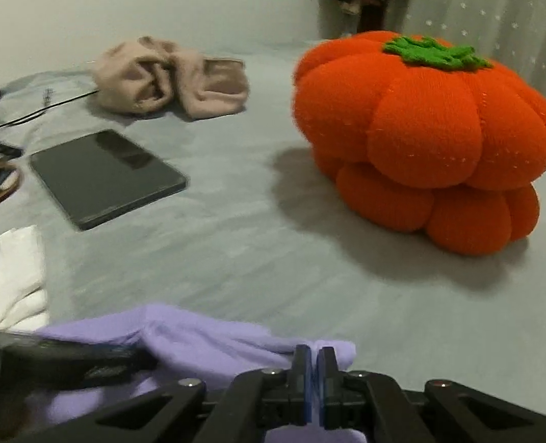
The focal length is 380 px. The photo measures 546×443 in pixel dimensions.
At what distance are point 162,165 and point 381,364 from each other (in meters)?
0.398

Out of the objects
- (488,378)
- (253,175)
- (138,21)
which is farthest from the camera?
(138,21)

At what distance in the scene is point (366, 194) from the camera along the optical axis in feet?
1.542

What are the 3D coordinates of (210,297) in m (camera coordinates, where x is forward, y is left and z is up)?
(0.351, 0.059, -0.071)

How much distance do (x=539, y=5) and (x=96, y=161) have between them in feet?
7.571

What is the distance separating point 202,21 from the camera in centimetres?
176.1

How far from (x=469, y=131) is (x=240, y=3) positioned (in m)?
1.932

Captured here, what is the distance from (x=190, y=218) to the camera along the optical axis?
0.449 m

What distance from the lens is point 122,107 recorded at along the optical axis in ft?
2.167

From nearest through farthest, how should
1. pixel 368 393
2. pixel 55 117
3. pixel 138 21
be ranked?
pixel 368 393, pixel 55 117, pixel 138 21

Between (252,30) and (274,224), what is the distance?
1.948m

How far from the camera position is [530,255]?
48.4cm

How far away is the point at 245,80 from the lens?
750 mm

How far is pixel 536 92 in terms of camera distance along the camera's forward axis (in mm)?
390

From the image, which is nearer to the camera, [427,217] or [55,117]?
[427,217]

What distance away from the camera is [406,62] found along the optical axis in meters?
0.408

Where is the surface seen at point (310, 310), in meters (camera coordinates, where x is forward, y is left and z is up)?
(0.352, -0.035, -0.084)

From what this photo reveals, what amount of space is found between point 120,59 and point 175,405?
28.64 inches

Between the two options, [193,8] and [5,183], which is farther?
[193,8]

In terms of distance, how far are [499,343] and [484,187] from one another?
0.181 m

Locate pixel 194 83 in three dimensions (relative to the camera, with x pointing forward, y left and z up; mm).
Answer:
(714, 159, 277)

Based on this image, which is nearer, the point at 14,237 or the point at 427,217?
the point at 14,237

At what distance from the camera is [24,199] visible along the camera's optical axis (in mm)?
443
